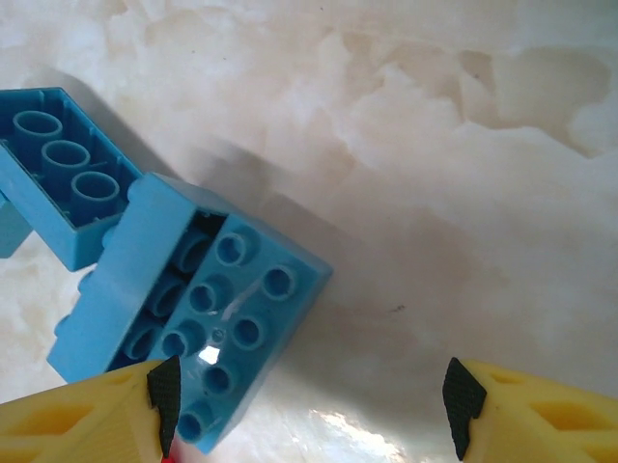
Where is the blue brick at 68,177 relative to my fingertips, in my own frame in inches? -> left: 3.0 inches, up: 1.5 inches and forward: 1.8 inches
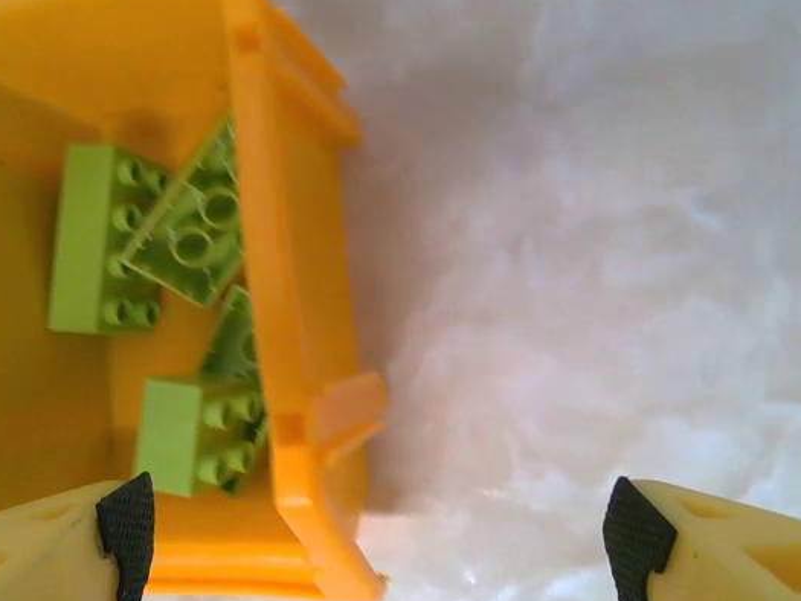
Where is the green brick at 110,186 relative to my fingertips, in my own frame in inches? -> left: 3.5 inches, up: 0.6 inches and forward: 5.0 inches
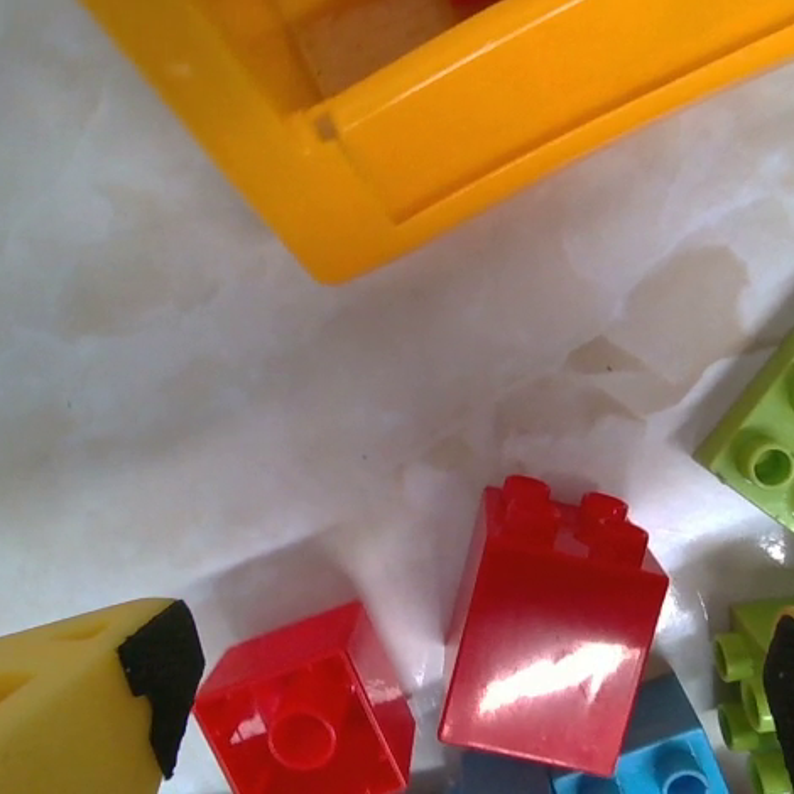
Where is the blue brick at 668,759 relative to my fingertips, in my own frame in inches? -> right: 1.4 inches, down: 1.9 inches and forward: 0.6 inches
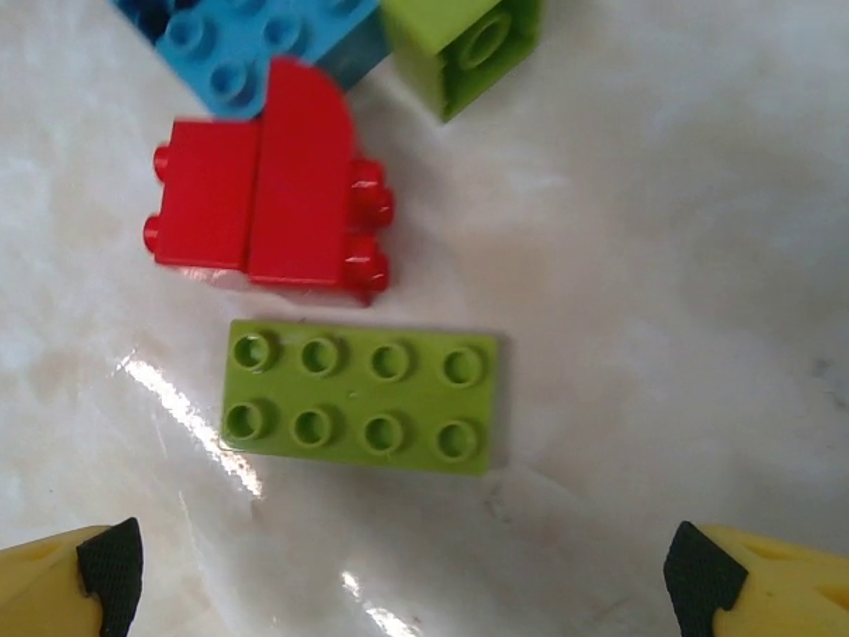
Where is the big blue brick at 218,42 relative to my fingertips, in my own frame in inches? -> left: 1.7 inches, up: 3.1 inches and forward: 3.1 inches
